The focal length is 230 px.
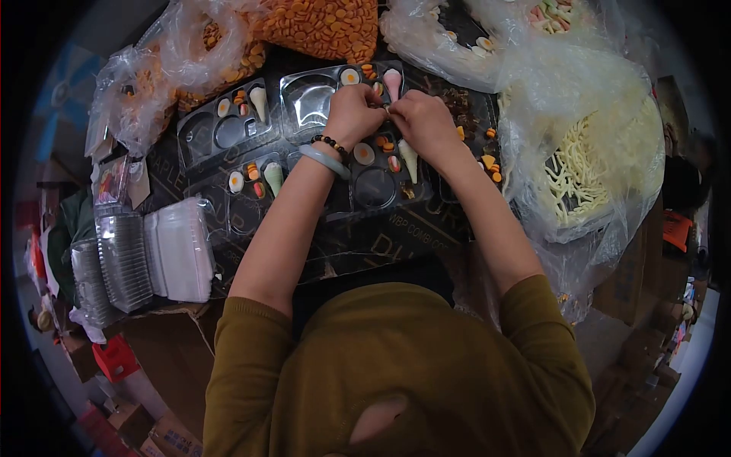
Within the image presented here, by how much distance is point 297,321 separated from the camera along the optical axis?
0.45 meters

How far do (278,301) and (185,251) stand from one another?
24.8cm

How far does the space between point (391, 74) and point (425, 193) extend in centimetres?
20.4

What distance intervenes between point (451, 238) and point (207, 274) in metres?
0.44

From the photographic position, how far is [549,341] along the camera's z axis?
182 millimetres

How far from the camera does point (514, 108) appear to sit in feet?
0.90

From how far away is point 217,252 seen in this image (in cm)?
35.1

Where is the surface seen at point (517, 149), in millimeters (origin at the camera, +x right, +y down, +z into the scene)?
(235, -132, 304)

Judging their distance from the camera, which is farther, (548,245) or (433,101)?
(548,245)

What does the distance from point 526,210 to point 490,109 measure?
19.4cm

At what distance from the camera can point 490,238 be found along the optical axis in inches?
11.17

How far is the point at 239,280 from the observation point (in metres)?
0.24

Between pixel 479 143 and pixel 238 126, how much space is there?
0.42 meters

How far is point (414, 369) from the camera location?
186 mm

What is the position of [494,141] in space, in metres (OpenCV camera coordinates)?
(0.219, -0.159, 0.349)

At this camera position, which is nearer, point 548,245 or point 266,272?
point 266,272

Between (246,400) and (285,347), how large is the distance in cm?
8.5

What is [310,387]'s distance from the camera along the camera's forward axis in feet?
0.56

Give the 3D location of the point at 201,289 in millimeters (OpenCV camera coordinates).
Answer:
(-313, 107, 341)

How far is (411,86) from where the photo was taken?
0.34 meters
